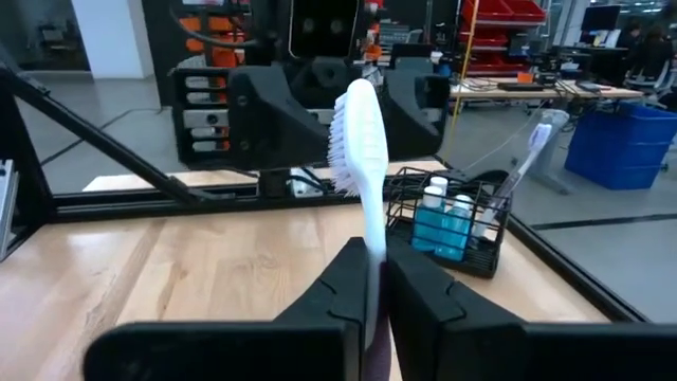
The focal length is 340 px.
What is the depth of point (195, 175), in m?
0.69
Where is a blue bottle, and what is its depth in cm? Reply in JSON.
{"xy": [428, 215], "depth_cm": 44.3}
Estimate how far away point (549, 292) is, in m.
0.41
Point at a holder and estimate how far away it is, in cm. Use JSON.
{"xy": [478, 265], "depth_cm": 44.0}
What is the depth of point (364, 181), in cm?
10.6
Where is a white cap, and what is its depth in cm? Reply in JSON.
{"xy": [434, 194], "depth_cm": 43.1}
